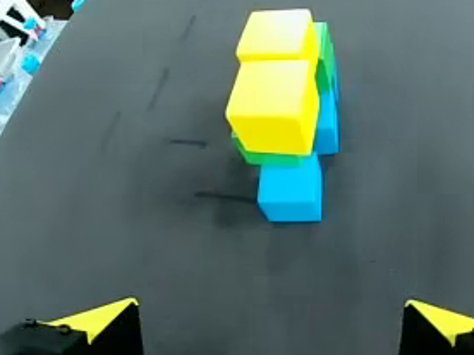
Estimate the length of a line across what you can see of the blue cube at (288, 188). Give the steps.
Physical size ≈ 3.2 cm
Opposite edges: (260, 188), (322, 188)
Apparent size = 322 - 260 = 62 px
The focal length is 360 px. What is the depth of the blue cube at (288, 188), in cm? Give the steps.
Depth = focal length × physical size / apparent size = 360 × 3.2 / 62 = 18.6 cm
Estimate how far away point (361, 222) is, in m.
0.199
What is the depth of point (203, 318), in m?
0.195
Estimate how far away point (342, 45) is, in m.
0.261
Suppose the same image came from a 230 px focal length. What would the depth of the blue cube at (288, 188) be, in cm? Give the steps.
Depth = focal length × physical size / apparent size = 230 × 3.2 / 62 = 11.9 cm
